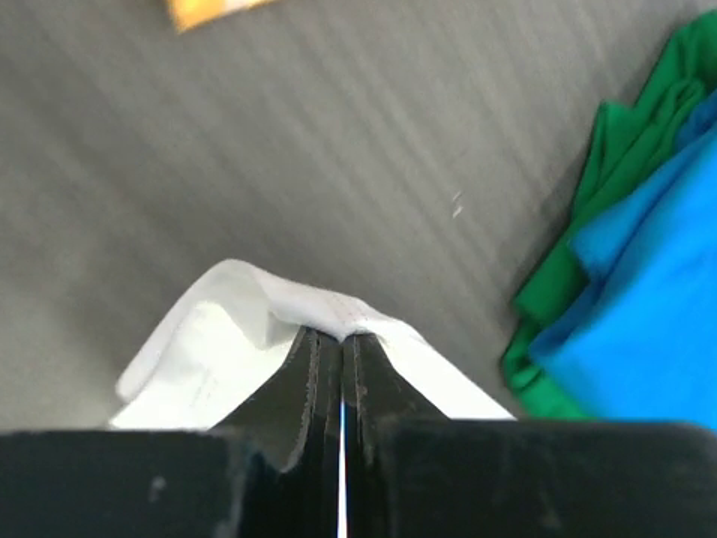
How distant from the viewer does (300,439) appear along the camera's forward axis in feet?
0.240

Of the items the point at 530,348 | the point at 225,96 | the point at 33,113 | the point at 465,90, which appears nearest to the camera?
the point at 33,113

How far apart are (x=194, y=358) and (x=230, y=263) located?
0.111ft

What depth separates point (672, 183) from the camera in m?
0.256

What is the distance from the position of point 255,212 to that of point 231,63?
0.048 metres

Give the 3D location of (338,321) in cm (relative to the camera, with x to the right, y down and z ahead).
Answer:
(-0.5, 1.2, 14.0)

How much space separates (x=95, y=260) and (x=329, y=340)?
0.284ft

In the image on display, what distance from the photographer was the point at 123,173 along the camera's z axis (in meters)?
0.171

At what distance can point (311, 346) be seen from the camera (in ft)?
0.392

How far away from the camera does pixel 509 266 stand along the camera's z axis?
0.276 m

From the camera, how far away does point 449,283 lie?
256mm

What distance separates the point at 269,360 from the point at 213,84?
0.091 meters

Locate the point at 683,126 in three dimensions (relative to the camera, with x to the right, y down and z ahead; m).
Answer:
(0.159, -0.070, 0.287)

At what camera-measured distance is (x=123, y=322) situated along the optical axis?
17.9cm

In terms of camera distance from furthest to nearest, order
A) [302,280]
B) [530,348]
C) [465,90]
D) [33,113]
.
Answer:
1. [530,348]
2. [465,90]
3. [302,280]
4. [33,113]

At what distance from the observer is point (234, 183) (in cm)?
19.1

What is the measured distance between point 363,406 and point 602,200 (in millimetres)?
232

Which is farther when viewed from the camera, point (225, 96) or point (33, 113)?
point (225, 96)

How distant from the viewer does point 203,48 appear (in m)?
0.177

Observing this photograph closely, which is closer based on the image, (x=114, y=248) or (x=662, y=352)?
(x=114, y=248)

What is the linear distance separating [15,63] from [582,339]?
0.730 feet

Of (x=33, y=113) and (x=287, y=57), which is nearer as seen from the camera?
(x=33, y=113)

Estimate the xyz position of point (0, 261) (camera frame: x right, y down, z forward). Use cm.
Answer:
(-9.7, -0.2, 15.7)
